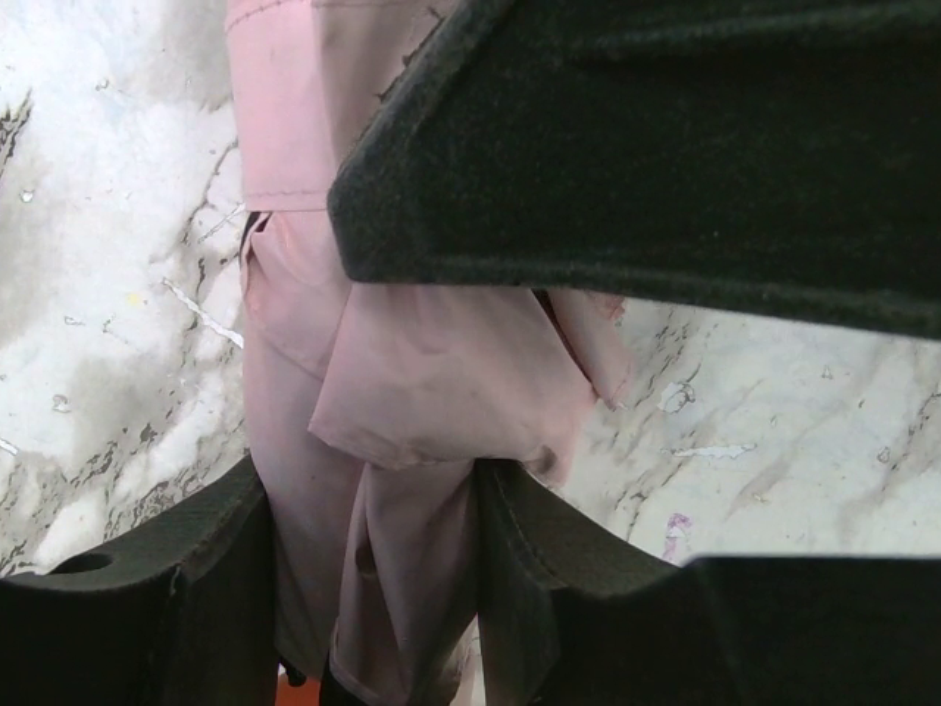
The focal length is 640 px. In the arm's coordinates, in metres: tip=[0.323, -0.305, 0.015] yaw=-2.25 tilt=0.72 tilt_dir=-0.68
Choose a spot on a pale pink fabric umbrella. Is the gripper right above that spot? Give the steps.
Pale pink fabric umbrella: at (409, 381)
Where the gripper would land: (382, 440)
Offset right in the image ≈ 0.006 m
Offset up in the image ≈ 0.024 m
Image right, in the arm's axes = (cos(yaw), sin(yaw)) = (cos(-2.25), sin(-2.25)) = (-0.628, -0.778)
Image up, in the arm's axes = (-sin(yaw), cos(yaw)) = (0.778, -0.628)
Move = offset right × image right + offset up × image up = 0.006 × (-0.628, -0.778) + 0.024 × (0.778, -0.628) = (0.015, -0.020) m
Target = tip + move = (0.323, -0.305) + (0.015, -0.020) = (0.338, -0.325) m
Length of the move = √(0.015² + (-0.020)²) = 0.025 m
Lined up (within 0.02 m)? 0.025 ≥ 0.02, so no
